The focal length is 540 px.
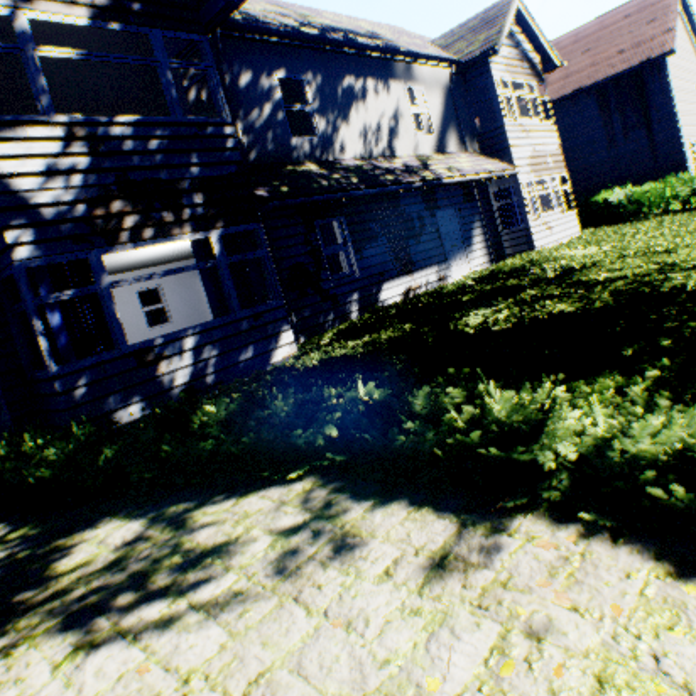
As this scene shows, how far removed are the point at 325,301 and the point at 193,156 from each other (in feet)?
15.0

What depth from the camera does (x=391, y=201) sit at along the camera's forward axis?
14.6m

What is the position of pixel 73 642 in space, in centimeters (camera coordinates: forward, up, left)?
(378, -190, 178)

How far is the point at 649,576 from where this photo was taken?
10.3 ft

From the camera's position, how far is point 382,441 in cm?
499

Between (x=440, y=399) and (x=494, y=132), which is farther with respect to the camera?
(x=494, y=132)

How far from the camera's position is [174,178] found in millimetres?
8990

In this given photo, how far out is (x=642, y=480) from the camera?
353cm

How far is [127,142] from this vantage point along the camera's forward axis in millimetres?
8474

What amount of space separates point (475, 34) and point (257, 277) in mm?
13451

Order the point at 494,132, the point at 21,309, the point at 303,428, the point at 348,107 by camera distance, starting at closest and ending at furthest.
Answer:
the point at 303,428, the point at 21,309, the point at 348,107, the point at 494,132

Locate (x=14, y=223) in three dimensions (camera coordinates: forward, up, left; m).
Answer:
(7.36, 1.70, 4.47)

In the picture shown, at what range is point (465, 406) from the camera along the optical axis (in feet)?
15.0

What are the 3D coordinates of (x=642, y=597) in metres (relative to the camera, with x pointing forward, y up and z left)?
(3.02, -1.35, -1.63)

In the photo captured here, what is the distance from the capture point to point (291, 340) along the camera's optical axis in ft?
34.2

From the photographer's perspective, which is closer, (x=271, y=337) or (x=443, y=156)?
(x=271, y=337)

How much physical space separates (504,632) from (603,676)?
53 centimetres

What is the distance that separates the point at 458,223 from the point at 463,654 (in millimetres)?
15217

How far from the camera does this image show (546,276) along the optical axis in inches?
500

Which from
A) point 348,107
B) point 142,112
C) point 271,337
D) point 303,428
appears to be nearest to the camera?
point 303,428

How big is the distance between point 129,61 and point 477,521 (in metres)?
8.75

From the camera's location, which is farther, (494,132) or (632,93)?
(632,93)

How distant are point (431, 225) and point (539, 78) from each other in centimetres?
892
